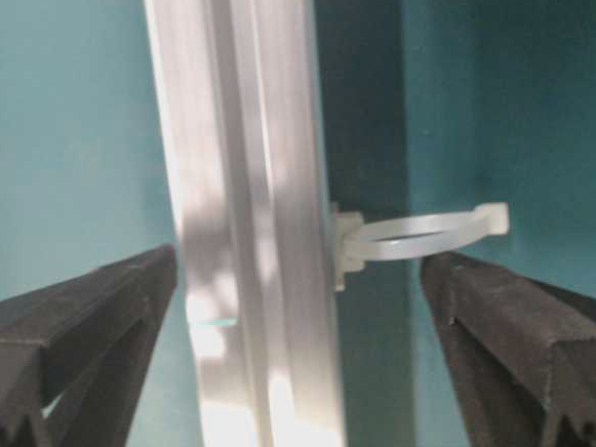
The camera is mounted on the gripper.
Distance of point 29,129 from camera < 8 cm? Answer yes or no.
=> no
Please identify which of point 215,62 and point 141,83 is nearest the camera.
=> Comparing point 215,62 with point 141,83, the nearer to the camera is point 215,62.
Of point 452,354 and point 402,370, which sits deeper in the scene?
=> Between point 452,354 and point 402,370, the object deeper in the scene is point 402,370.
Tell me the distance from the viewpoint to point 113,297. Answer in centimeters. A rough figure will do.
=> The z-distance from the camera to point 113,297 is 12 cm.
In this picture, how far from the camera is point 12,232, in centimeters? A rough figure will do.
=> The depth at point 12,232 is 19 cm.
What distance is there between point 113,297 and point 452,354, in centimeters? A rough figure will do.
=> The actual distance between point 113,297 and point 452,354 is close to 7 cm.
